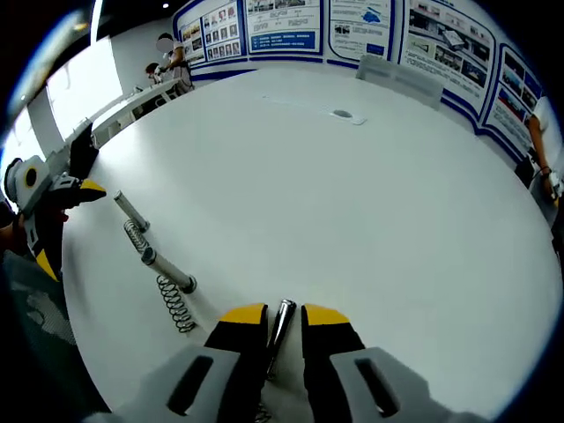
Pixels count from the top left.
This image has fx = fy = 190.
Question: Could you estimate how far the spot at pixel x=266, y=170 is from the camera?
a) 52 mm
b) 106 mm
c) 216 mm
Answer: c) 216 mm

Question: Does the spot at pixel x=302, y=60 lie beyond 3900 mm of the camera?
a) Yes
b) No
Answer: b) No

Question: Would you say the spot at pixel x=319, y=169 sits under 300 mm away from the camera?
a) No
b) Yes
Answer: b) Yes

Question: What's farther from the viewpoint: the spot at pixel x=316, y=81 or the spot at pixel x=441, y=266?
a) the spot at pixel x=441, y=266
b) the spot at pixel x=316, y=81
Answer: b) the spot at pixel x=316, y=81

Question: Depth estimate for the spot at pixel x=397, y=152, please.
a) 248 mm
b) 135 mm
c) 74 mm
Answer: a) 248 mm

